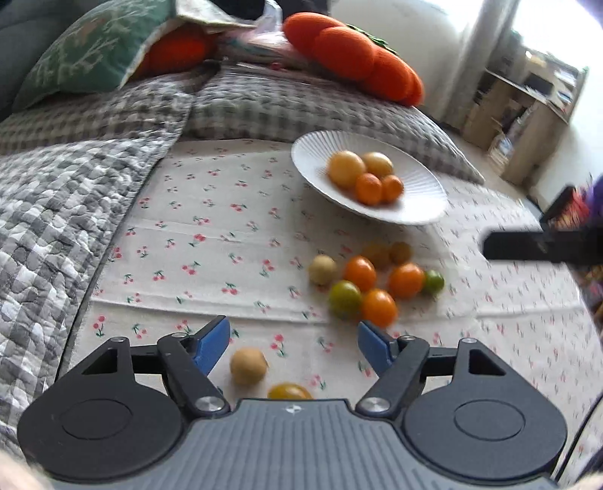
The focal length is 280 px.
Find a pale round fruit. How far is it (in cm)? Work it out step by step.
Location: (249, 366)
Edges: (229, 371), (268, 364)
Apparent size = sqrt((268 - 229)**2 + (371 - 364)**2) = 40 px
Actual size ~ 2.7 cm
Depth = focal length * actual size / apparent size = 280 * 2.7 / 40 = 18.9 cm
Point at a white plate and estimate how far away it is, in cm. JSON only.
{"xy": [317, 150], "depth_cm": 36.5}
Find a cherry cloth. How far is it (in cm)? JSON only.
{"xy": [196, 241], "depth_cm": 26.9}
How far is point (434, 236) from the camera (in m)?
0.335
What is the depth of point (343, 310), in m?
0.230
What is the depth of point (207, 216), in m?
0.295
